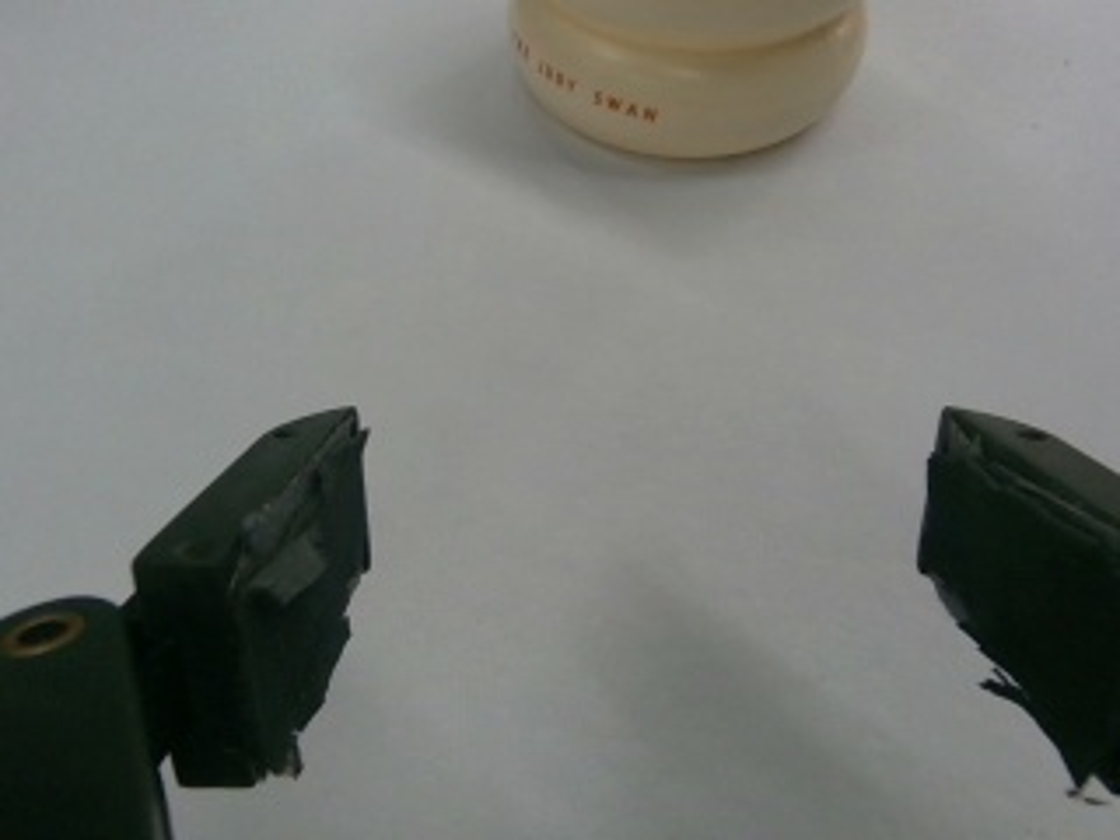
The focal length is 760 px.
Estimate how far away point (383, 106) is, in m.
0.230
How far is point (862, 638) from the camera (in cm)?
14.0
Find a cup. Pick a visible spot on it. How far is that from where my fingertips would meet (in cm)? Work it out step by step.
Where the fingertips would meet: pixel (632, 477), depth ≈ 11.2 cm
Cup: pixel (687, 82), depth ≈ 18.7 cm
Ahead = object depth − fingertip depth = 18.7 − 11.2 = 7.5 cm
Right of the fingertips ≈ 2.0 cm
Down from the fingertips ≈ -9.2 cm
Straight-line distance = √(ahead² + right² + down²) = √(7.5² + 2.0² + (-9.2)²) = 12.0 cm
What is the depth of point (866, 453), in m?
0.161
